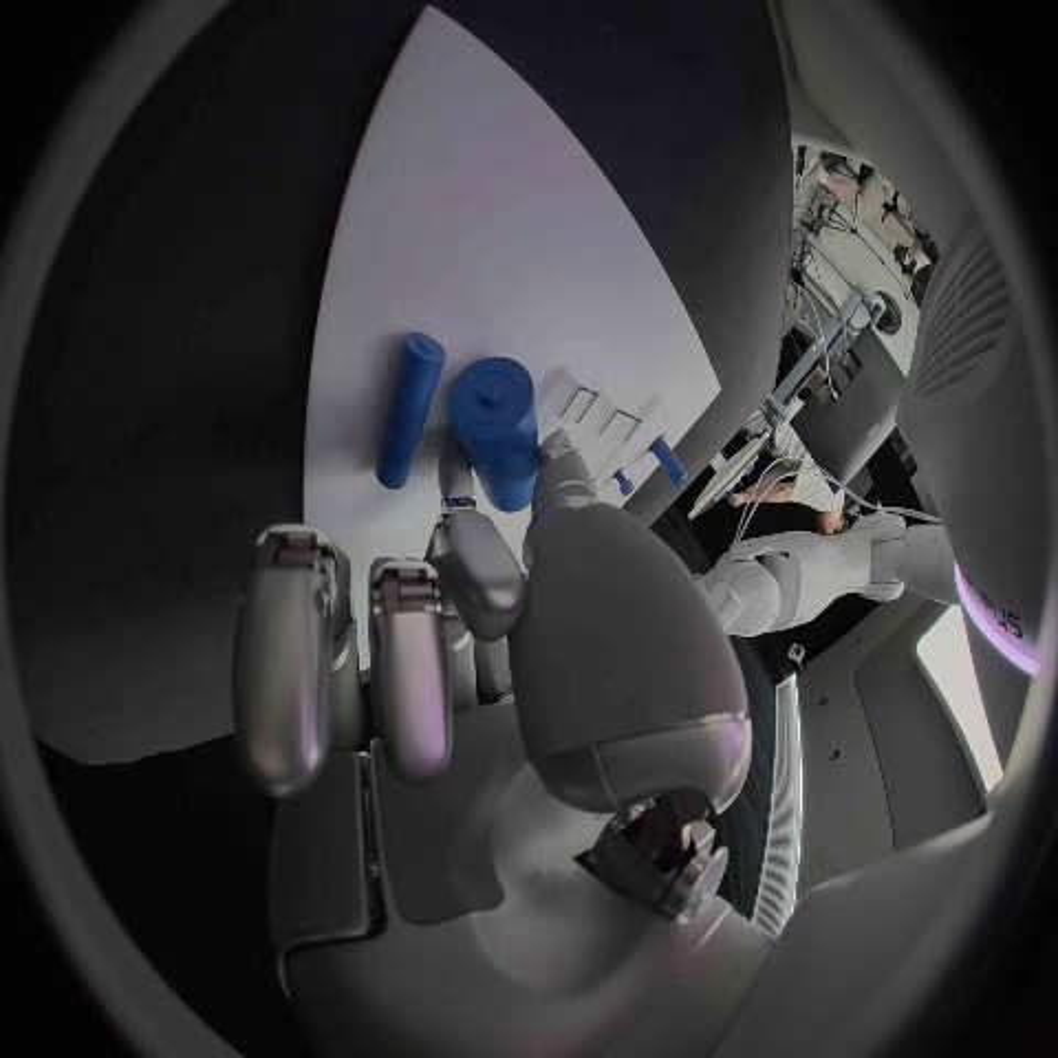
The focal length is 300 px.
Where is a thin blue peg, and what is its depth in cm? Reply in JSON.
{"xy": [406, 406], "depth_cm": 9.2}
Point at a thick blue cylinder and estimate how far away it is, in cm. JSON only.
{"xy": [497, 426], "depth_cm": 10.4}
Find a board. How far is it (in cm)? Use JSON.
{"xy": [508, 221], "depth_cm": 7.8}
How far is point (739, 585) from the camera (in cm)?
34.8
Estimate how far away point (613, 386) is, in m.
0.181
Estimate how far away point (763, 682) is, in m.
1.999
